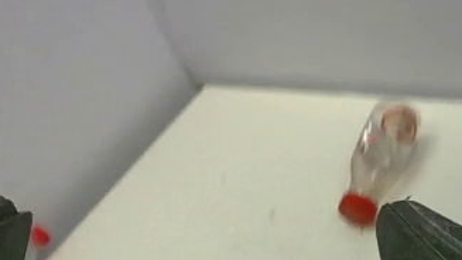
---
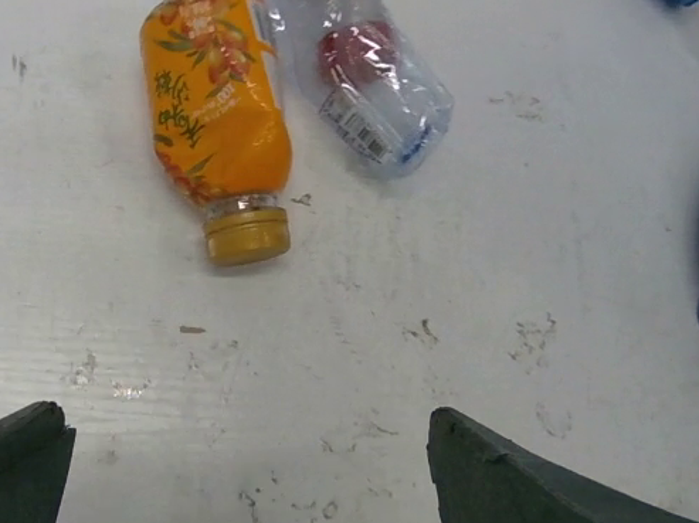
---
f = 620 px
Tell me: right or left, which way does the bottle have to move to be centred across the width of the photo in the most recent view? right
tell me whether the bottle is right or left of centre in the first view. right
